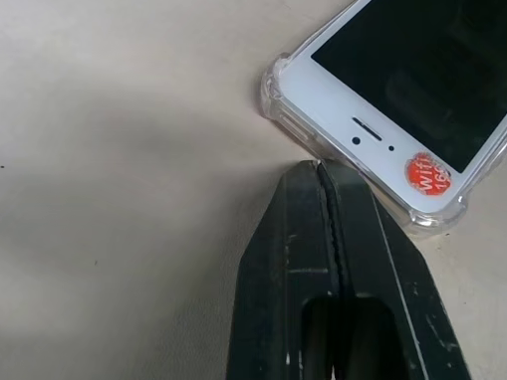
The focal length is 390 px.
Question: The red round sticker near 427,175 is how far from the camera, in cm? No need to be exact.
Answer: That's 10 centimetres.

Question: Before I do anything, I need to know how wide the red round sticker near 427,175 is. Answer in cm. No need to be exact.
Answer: Somewhere near 1 centimetre.

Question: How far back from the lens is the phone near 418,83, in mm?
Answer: I'd estimate 108 millimetres.

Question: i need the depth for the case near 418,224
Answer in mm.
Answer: Estimated at 93 millimetres.

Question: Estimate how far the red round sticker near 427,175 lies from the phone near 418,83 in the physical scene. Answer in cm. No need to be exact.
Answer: Roughly 3 centimetres in a straight line.

